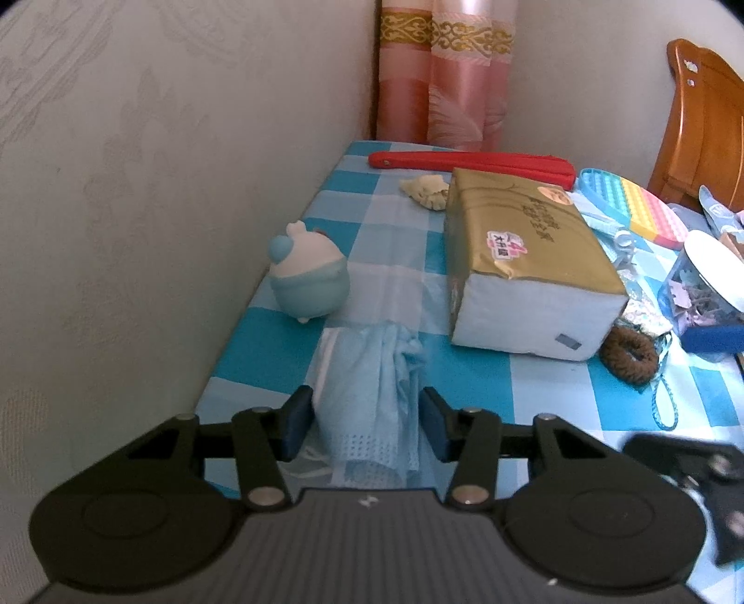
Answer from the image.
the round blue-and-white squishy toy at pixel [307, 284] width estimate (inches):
1.7
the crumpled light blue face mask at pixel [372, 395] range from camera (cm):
12.6
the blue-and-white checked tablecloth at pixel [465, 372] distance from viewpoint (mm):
183
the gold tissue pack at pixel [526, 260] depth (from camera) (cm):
15.6
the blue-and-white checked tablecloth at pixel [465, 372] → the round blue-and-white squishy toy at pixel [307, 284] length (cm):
9.8
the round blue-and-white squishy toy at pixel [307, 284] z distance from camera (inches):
7.2
